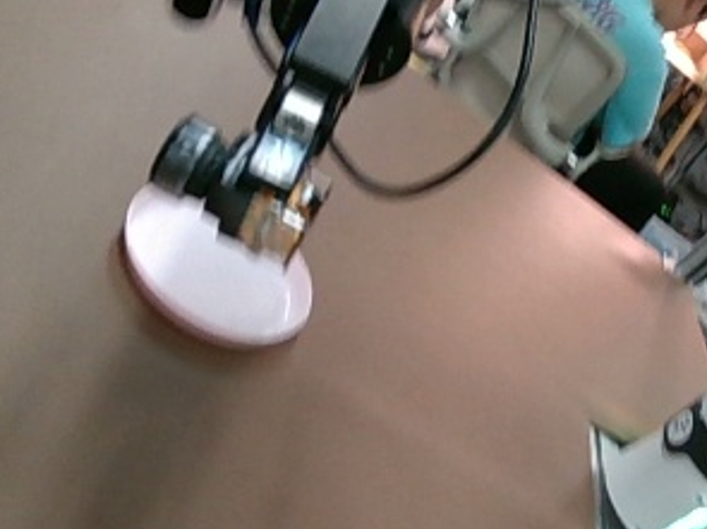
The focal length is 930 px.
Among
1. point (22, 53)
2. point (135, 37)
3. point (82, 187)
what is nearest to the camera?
point (82, 187)

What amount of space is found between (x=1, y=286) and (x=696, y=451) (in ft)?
2.22

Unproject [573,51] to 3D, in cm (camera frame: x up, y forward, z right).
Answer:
(49.3, 207.9, 50.9)

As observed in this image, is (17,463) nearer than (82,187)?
Yes

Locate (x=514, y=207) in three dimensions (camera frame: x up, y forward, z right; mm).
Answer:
(89, 1413, 249)

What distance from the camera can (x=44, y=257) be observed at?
0.79 m

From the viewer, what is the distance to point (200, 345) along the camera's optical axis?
0.82 m

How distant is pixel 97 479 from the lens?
0.68 meters

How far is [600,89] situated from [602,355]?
104.6 centimetres

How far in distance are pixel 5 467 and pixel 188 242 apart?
277mm

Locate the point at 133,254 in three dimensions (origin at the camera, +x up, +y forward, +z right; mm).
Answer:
(9, 818, -180)

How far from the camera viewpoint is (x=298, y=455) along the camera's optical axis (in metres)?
0.80

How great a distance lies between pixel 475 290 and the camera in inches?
45.87

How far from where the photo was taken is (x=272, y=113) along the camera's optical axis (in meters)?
0.52

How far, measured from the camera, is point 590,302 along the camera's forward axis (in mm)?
1336

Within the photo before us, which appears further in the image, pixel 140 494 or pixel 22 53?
pixel 22 53

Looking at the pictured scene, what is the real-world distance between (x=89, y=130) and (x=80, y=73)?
0.289 feet

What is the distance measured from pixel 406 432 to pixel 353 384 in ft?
0.22

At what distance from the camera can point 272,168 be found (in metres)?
0.51

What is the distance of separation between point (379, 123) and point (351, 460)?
2.046 feet

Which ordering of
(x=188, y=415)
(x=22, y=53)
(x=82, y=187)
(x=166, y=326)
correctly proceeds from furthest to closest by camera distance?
(x=22, y=53)
(x=82, y=187)
(x=166, y=326)
(x=188, y=415)

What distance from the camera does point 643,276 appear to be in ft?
5.05
